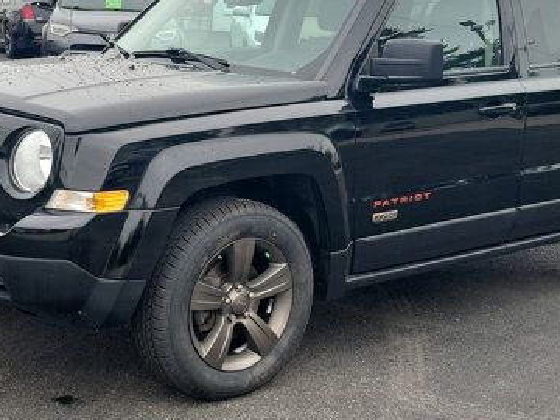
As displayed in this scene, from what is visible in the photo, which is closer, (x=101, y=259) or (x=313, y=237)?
(x=101, y=259)

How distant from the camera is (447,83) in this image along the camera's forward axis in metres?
4.53

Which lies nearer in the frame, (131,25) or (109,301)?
(109,301)

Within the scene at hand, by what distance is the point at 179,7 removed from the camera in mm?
5060

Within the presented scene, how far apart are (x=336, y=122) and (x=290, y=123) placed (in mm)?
250

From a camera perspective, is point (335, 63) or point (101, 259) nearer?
point (101, 259)

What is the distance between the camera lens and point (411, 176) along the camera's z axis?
14.3ft

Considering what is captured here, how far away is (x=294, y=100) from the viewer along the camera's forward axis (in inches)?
156

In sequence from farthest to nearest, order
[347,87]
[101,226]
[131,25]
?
[131,25]
[347,87]
[101,226]

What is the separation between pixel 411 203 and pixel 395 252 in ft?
0.78

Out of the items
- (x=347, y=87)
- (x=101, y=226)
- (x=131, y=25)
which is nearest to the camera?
(x=101, y=226)

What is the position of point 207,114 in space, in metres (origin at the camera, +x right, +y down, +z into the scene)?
(-0.28, -0.37, 3.71)

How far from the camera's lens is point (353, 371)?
4.35 meters

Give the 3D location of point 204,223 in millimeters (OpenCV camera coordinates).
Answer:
(-293, 51, 3737)

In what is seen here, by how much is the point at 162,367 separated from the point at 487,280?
2.71 m

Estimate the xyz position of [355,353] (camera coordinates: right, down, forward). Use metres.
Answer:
(0.35, 0.67, 4.55)

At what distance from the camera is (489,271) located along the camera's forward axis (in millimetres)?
6047

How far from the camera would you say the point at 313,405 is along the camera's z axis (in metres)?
3.97

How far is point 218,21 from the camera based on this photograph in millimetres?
4748

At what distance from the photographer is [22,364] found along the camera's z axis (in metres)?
4.21

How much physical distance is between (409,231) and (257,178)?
0.87m

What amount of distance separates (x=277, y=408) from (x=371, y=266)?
2.67 ft

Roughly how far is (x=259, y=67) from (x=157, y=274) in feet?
3.75
